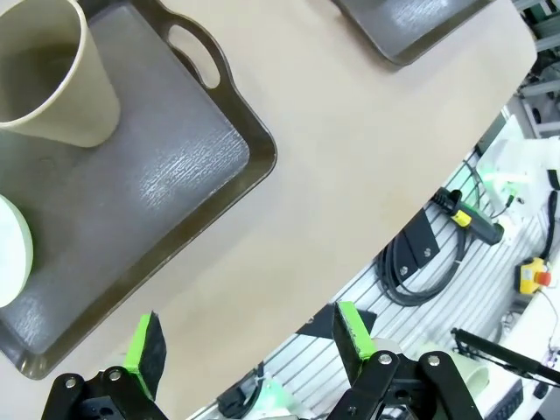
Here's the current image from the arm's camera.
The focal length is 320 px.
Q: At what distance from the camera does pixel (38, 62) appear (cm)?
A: 25 centimetres
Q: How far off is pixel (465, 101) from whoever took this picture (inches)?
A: 16 inches
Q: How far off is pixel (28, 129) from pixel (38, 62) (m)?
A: 0.19 metres
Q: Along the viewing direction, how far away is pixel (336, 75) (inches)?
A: 13 inches
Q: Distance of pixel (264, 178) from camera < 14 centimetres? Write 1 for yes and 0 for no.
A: 0
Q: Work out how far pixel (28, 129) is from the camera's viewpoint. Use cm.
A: 14 centimetres
